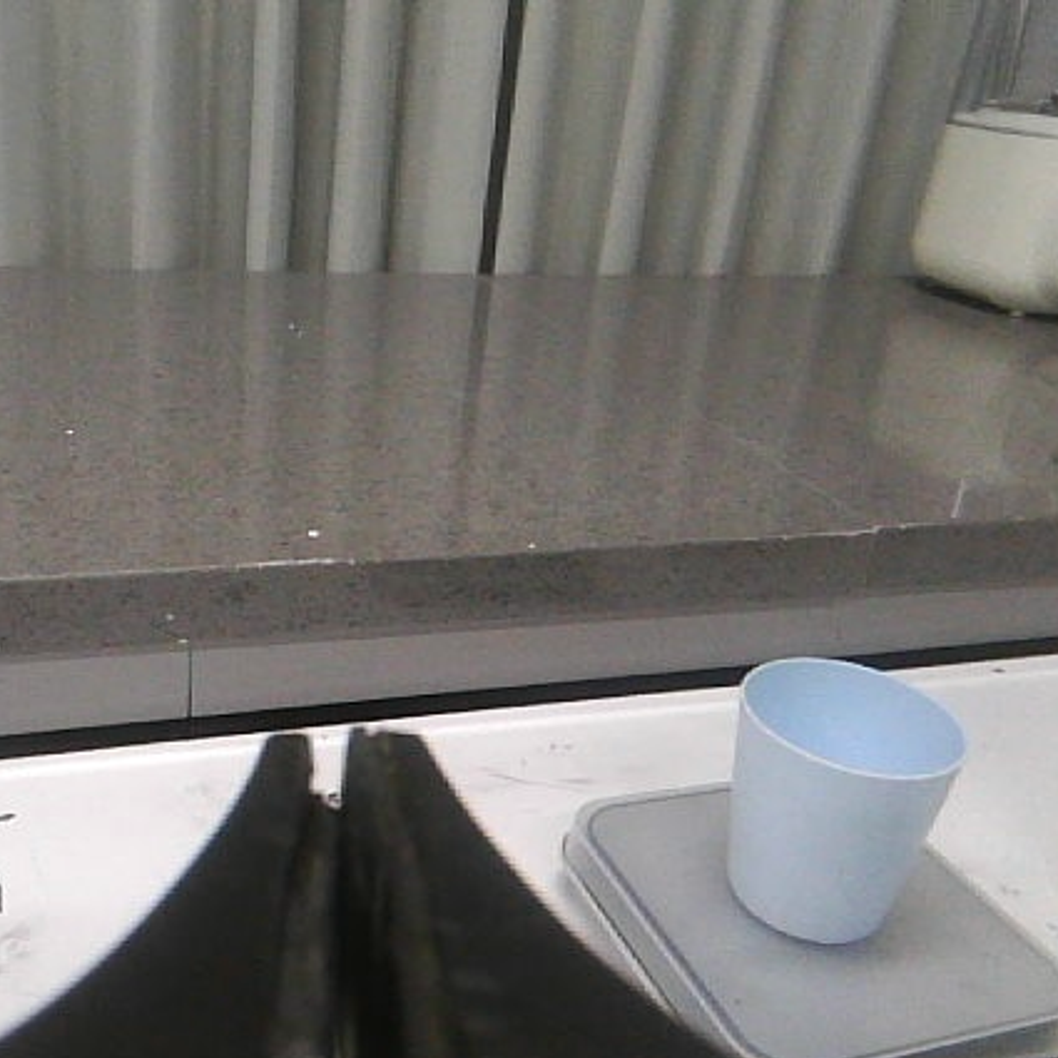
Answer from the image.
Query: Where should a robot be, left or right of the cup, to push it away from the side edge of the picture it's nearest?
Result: right
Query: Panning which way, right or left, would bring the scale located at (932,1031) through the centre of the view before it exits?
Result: right
